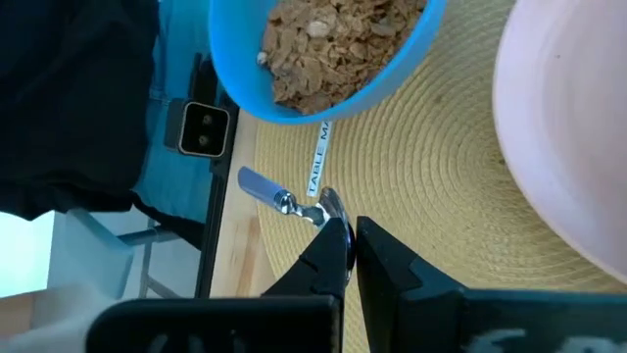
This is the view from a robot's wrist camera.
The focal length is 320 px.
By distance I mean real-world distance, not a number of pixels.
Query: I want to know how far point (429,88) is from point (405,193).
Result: 6.9 centimetres
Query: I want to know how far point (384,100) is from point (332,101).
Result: 4.9 centimetres
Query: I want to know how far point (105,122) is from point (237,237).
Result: 41.4 centimetres
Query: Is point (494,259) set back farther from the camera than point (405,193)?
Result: No
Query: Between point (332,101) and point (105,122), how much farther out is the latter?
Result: 35.8 centimetres
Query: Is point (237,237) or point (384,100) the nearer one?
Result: Point (384,100)
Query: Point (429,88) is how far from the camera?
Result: 20.2 centimetres
